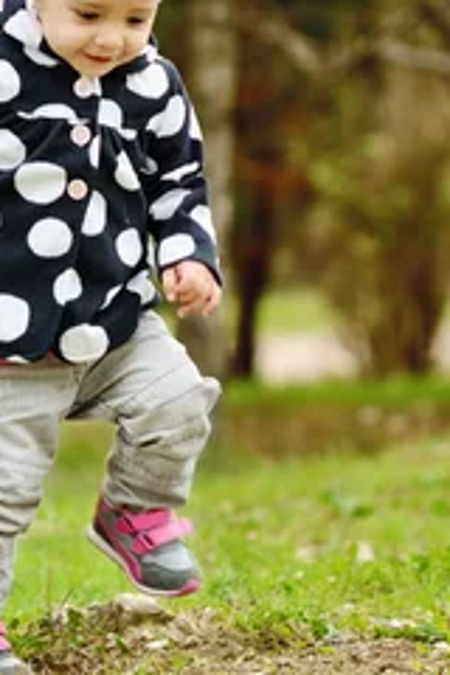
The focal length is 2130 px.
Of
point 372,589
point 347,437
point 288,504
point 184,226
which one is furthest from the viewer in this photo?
point 347,437

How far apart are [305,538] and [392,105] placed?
1120 centimetres

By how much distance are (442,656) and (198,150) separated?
1.27 meters

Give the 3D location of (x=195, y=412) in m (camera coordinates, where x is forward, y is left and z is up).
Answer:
(4.84, 0.07, -0.17)

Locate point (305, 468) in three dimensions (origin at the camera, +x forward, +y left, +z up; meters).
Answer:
(10.39, -0.39, -0.64)

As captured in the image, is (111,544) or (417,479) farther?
(417,479)

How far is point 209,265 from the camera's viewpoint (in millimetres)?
4765

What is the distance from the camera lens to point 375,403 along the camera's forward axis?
55.3ft

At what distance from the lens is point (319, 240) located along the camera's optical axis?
59.9 ft

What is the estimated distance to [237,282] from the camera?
61.6 feet

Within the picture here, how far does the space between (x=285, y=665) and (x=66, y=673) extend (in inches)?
19.8

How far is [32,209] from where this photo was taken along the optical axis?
4.54 meters

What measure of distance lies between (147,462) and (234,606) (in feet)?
2.30

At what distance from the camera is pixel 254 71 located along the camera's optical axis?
15.1 m

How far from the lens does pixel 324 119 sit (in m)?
16.6

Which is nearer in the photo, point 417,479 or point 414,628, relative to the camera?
point 414,628

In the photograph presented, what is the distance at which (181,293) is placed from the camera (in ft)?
15.5

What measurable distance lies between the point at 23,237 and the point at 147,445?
0.61 meters

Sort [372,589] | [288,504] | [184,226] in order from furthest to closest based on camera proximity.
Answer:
[288,504]
[372,589]
[184,226]

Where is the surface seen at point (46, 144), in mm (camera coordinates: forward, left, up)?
(4551, 381, 411)

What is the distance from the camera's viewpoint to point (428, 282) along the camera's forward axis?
18225 mm

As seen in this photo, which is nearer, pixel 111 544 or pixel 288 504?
pixel 111 544

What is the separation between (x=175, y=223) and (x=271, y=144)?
38.3 feet
